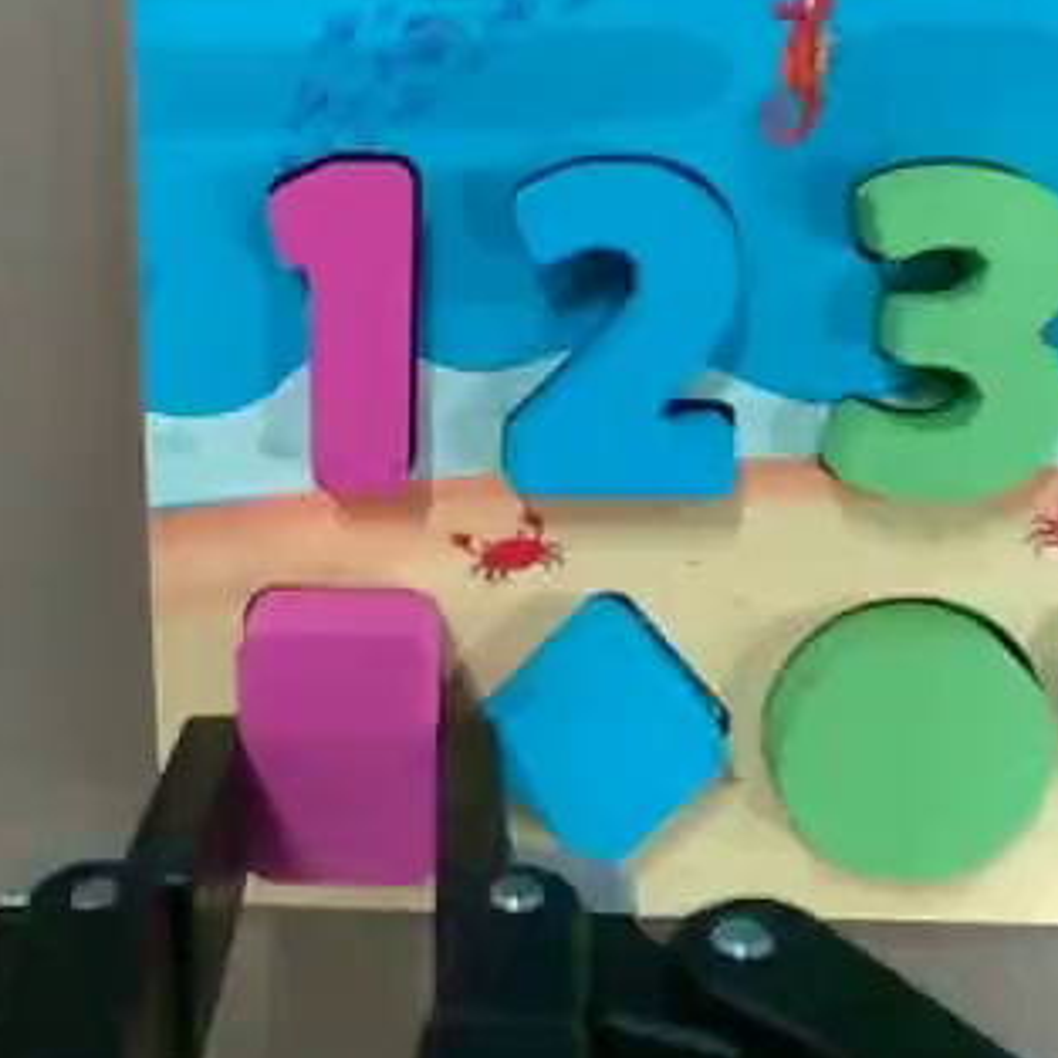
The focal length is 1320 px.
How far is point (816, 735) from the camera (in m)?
0.159
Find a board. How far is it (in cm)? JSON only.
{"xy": [809, 99], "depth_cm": 14.8}
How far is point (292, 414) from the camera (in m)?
0.157
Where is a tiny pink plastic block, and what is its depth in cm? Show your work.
Location: (336, 664)
Edges: (341, 589), (341, 883)
Size in pixels = 883 − 589 = 294 px
Real size ≈ 3.4 cm
Depth = focal length × real size ÷ size in pixels = 1320 × 3.4 ÷ 294 = 15.3 cm
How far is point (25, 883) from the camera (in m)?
0.176
